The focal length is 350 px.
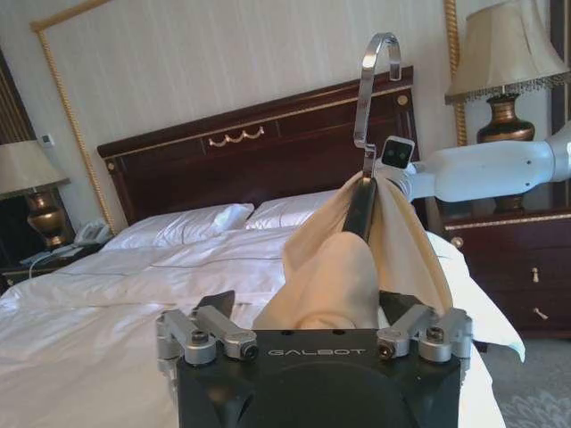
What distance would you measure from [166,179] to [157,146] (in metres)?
0.210

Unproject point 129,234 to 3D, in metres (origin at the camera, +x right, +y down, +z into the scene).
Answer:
(-0.900, 0.092, 1.996)

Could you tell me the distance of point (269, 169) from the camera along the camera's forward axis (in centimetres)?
202.9

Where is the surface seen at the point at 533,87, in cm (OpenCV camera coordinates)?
(92.3, -49.2, 130.5)

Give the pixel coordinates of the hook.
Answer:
(365,90)

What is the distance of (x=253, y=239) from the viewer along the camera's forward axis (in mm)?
1347

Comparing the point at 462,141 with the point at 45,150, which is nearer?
the point at 462,141

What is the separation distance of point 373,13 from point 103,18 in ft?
5.109

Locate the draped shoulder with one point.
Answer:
(339, 268)

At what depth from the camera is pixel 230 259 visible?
1219 millimetres

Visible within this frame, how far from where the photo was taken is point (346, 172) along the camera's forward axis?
191.1 centimetres

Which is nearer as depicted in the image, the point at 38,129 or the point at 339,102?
the point at 339,102

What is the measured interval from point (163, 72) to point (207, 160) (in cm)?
56.8

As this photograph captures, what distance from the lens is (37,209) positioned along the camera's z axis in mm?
2333

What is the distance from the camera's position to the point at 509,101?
4.639 feet

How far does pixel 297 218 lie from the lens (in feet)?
5.149

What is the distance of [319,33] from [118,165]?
1.491m

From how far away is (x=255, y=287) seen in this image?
1.024m
